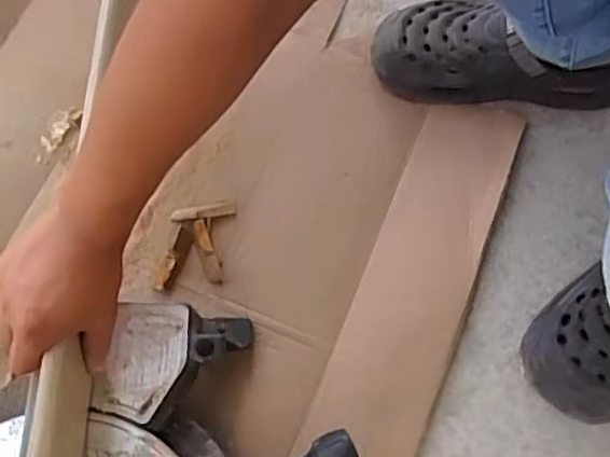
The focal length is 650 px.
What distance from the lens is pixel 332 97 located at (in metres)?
0.734

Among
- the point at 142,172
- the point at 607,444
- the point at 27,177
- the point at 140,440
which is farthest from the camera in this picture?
the point at 27,177

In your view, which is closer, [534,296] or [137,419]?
[137,419]

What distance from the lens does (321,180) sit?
2.292 feet

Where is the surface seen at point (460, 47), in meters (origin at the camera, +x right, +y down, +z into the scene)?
(0.166, -0.192, 0.689)

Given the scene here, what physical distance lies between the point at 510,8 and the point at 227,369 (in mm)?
420

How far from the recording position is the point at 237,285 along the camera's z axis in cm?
65.7

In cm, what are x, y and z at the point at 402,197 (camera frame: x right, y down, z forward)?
(10.5, -3.3, 69.4)

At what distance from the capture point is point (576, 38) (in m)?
0.596

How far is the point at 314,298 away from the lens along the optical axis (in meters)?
0.662

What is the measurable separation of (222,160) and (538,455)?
1.397 feet

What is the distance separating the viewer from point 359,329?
2.094 ft

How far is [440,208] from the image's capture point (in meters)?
0.688

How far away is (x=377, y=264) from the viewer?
2.172 feet

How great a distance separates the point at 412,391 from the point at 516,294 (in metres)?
0.151

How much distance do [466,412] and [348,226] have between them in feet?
0.719

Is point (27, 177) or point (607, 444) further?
point (27, 177)

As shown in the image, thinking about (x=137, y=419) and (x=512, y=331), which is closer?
(x=137, y=419)

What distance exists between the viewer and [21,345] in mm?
475

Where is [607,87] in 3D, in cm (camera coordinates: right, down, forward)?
(33.1, -15.4, 70.7)

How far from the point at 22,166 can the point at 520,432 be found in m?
0.577

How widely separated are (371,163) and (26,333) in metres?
0.394

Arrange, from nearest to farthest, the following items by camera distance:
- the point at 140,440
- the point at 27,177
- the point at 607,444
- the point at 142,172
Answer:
the point at 142,172 → the point at 140,440 → the point at 607,444 → the point at 27,177
